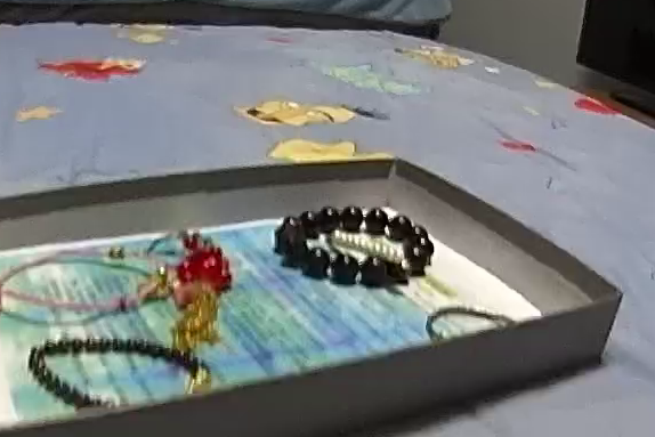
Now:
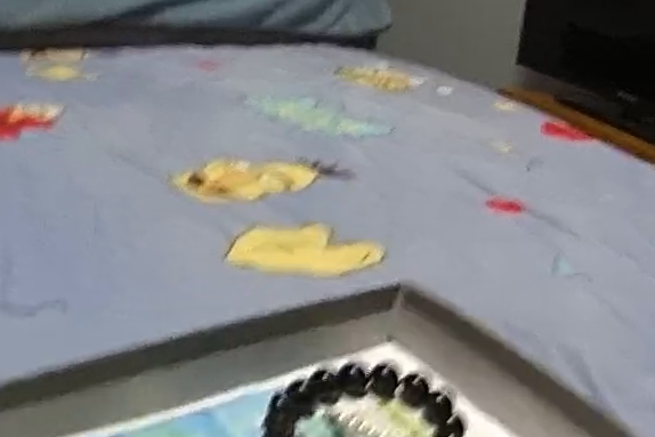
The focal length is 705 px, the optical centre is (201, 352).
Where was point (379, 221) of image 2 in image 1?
[400, 143]
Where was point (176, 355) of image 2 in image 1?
[215, 184]
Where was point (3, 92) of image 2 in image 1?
[97, 49]
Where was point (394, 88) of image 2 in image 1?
[445, 65]
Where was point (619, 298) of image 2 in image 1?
[601, 208]
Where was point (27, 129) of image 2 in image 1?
[116, 74]
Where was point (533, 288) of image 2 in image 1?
[523, 192]
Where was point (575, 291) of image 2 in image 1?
[561, 199]
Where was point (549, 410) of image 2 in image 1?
[500, 240]
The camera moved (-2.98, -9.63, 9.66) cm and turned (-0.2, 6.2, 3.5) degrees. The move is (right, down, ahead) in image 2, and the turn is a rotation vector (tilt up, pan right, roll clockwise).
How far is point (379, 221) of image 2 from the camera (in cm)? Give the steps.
Match in image 1: (400, 143)
Lens distortion: too large to triangulate
Estimated depth ≈ 49.9 cm
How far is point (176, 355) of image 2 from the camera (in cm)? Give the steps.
Match in image 1: (215, 184)
Lens distortion: small
Corrected for the turn = (215, 184) rotated by (0.2, -6.2, -3.5) degrees = (128, 182)
Shift in y = 182 - 355 = -173 px
Pixels from centre = 182 - 352 = -170 px
Depth = (focal length × move down - pixels from centre × move ahead) / shift = (705 × (-9.63) - (-170) × 9.66) / (-173) = (-6789.15 - (-1642.2)) / (-173) = -5146.95 / (-173) = 29.8 cm
